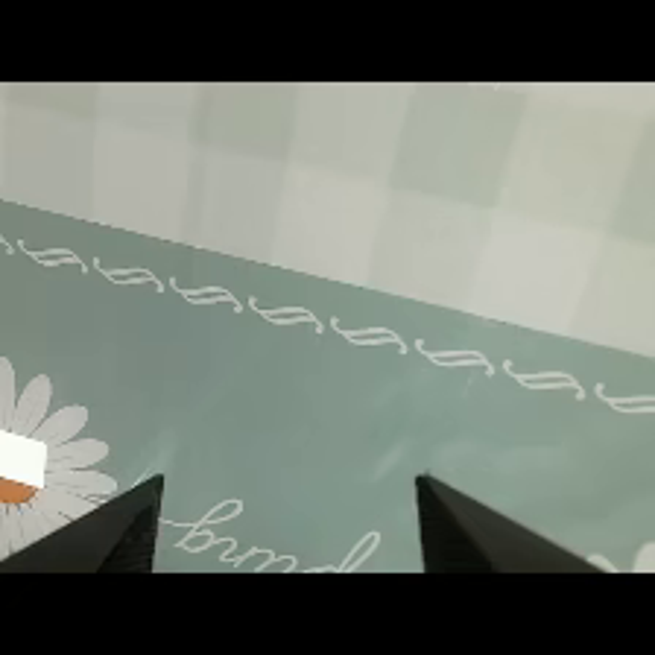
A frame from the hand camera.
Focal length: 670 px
farther from camera: the point at [290, 156] or the point at [68, 314]?
The point at [68, 314]

Is the point at [68, 296] farther from the camera than the point at [478, 551]? Return a boolean.
True

Estimate depth: the point at [71, 364]. A rough figure will do. Say it as you would aloud.
Thirty-two centimetres

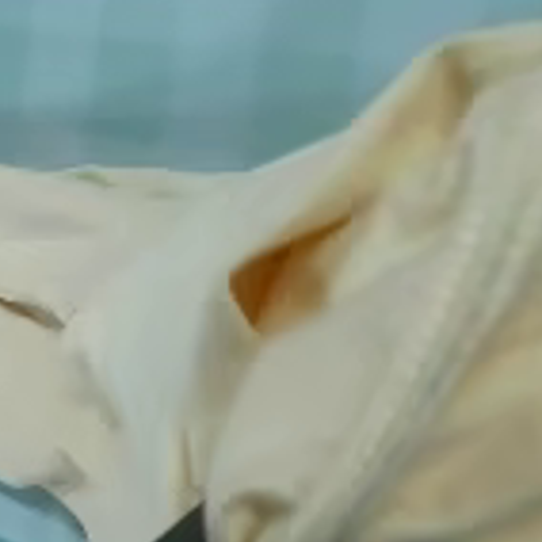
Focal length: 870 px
Estimate depth: the point at [185, 150]. A rough figure will do. Say it as you would aloud.
Thirty-six centimetres

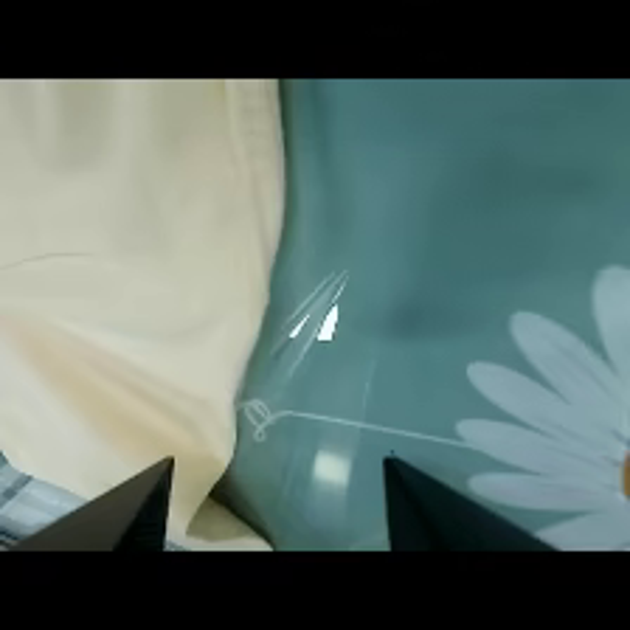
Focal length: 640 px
Estimate depth: the point at [18, 195]. A rough figure will do. Say it as you would aloud.
Twenty-three centimetres

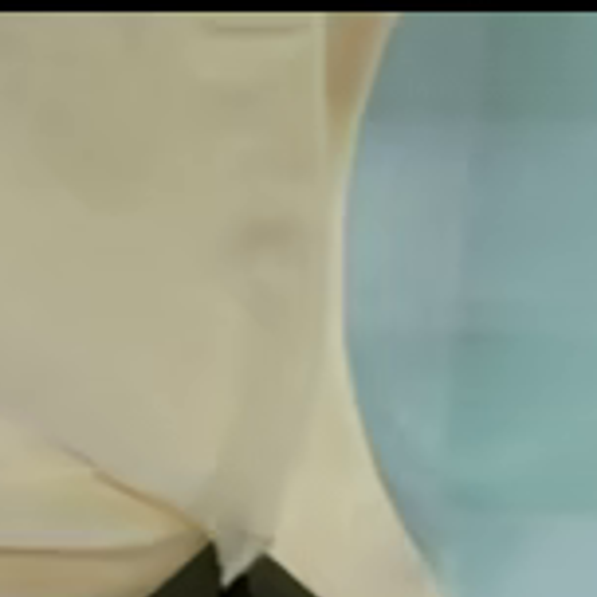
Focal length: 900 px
Estimate depth: the point at [595, 379]. A rough figure will do. Say it as you would aloud.
Twenty centimetres

